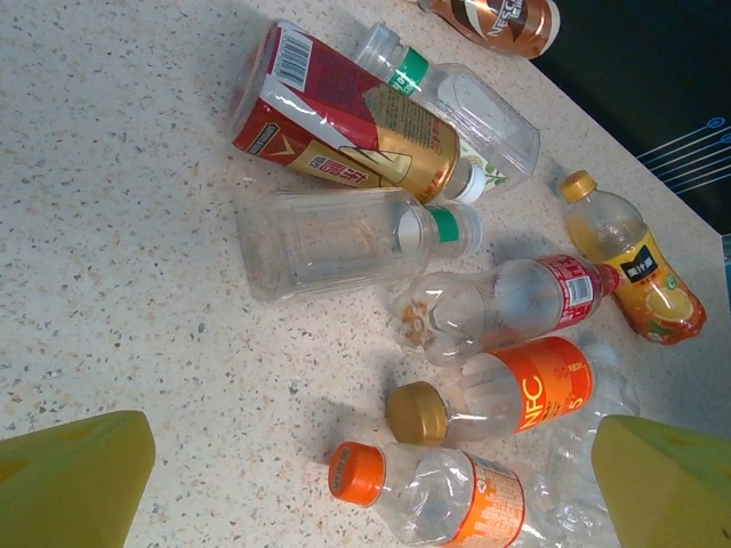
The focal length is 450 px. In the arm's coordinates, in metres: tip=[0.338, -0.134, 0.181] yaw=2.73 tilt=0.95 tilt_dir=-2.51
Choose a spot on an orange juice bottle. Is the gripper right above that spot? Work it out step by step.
Orange juice bottle: at (608, 228)
Where the gripper would land: (183, 420)
Gap right in the picture ≈ 0.356 m
Gap up in the picture ≈ 0.175 m
Picture right, in the arm's axes = (cos(yaw), sin(yaw)) = (cos(2.73), sin(2.73)) = (-0.916, 0.400)
Picture up, in the arm's axes = (-sin(yaw), cos(yaw)) = (-0.400, -0.916)
Move = gap right × picture right + gap up × picture up = 0.356 × (-0.916, 0.400) + 0.175 × (-0.400, -0.916) = (-0.396, -0.018) m
Goal = tip + move = (0.338, -0.134) + (-0.396, -0.018) = (-0.058, -0.152) m
Length of the move = √((-0.396)² + (-0.018)²) = 0.396 m
Lined up (within 0.02 m)? 0.396 ≥ 0.02, so no
